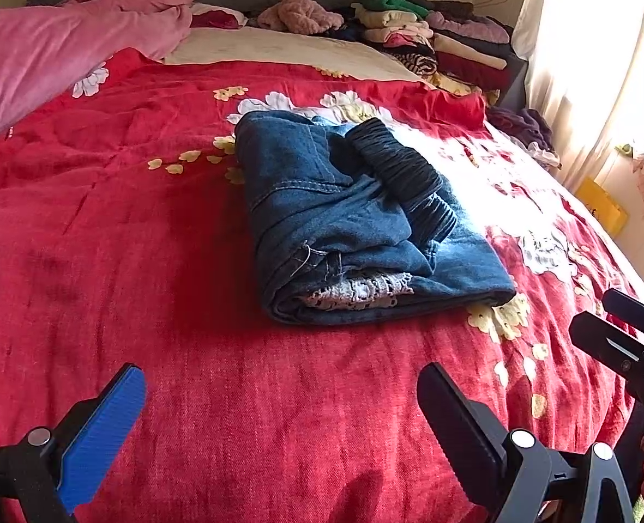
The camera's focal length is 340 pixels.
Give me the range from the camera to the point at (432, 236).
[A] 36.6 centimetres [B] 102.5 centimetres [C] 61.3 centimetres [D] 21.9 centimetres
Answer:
D
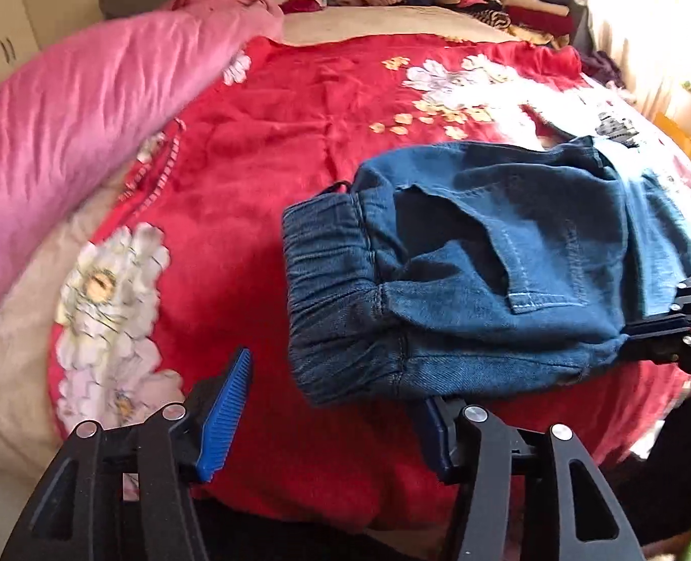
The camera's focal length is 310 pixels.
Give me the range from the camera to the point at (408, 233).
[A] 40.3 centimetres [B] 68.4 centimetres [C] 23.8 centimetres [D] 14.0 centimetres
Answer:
D
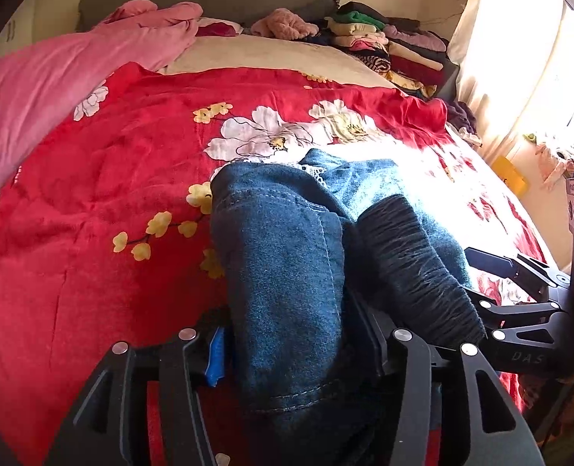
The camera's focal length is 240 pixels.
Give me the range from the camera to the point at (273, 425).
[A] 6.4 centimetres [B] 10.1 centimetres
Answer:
A
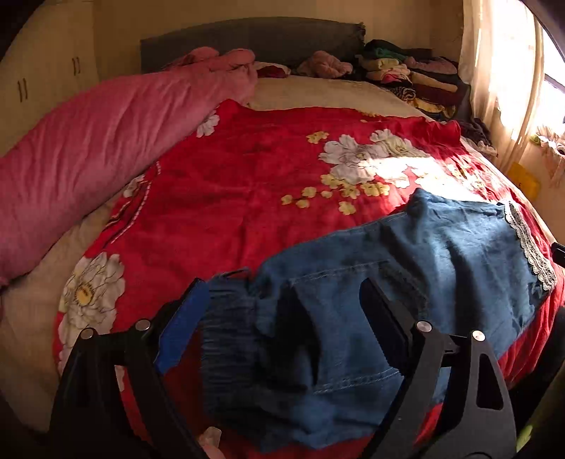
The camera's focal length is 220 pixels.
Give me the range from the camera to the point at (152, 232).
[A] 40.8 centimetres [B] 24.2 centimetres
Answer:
B
